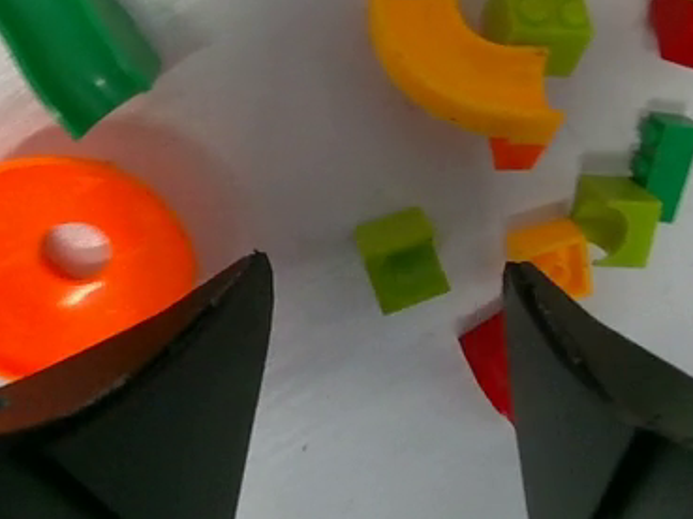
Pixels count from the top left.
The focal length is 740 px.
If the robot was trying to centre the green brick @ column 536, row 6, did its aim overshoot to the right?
no
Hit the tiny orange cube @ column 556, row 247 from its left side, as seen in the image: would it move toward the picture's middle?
no
